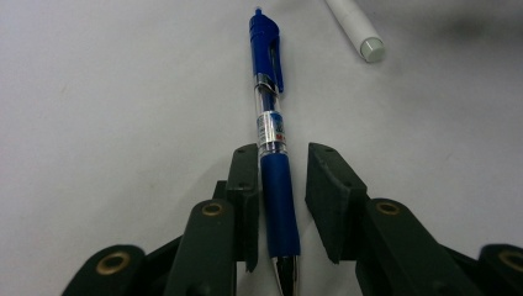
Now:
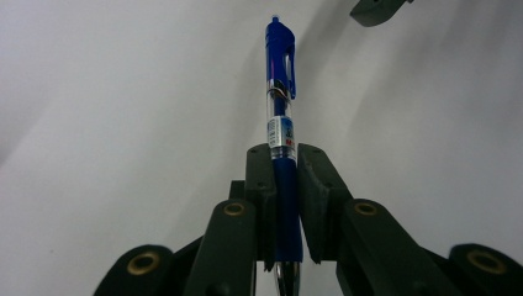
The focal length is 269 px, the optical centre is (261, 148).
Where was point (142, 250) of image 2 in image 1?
on the gripper
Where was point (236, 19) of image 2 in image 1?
[192, 90]
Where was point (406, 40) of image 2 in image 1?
[441, 197]
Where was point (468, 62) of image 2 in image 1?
out of view
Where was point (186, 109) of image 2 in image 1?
[55, 224]
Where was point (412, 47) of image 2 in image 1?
[450, 213]
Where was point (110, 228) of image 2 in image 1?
out of view
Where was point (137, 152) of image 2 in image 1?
out of view
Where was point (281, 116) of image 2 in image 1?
moved
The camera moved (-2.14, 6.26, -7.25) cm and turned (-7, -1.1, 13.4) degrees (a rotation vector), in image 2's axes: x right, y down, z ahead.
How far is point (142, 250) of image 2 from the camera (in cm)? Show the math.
Match in image 1: it moves with the camera, so can't triangulate
Depth by eye ≈ 5.7 cm
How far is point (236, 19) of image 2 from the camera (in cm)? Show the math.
Match in image 1: (192, 90)
Lens distortion: small
Without the rotation = (192, 90) rotated by (7, 1.1, -13.4) degrees = (180, 73)
Shift in x = 180 − 236 = -56 px
Pixels from centre = 180 − 261 = -81 px
Depth = (focal length × move right − pixels from centre × move ahead) / shift = (269 × (-2.14) − (-81) × (-7.25)) / (-56) = (-575.66 − 587.25) / (-56) = -1162.91 / (-56) = 20.8 cm
